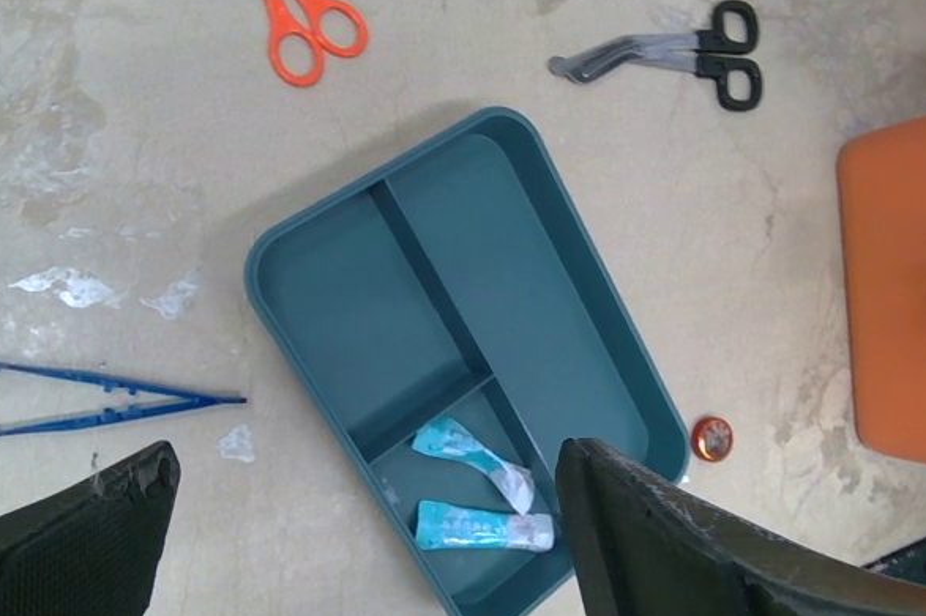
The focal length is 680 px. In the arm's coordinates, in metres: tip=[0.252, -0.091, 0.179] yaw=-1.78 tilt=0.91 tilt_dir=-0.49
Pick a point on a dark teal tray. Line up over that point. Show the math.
Dark teal tray: at (431, 290)
Spot straight below the gripper: (268, 405)
Offset right in the picture ~ 0.074 m
Offset up in the picture ~ 0.055 m
Picture right, in the arm's axes = (cos(yaw), sin(yaw)) = (cos(-1.78), sin(-1.78)) = (-0.208, -0.978)
Picture up, in the arm's axes = (-sin(yaw), cos(yaw)) = (0.978, -0.208)
Move = offset right * picture right + offset up * picture up = 0.074 * (-0.208, -0.978) + 0.055 * (0.978, -0.208) = (0.038, -0.084) m
Target = tip + move = (0.252, -0.091) + (0.038, -0.084) = (0.290, -0.175) m
Length of the move = sqrt(0.038**2 + (-0.084)**2) = 0.092 m
Lined up before moving (within 0.02 m)? 0.092 >= 0.02, so no
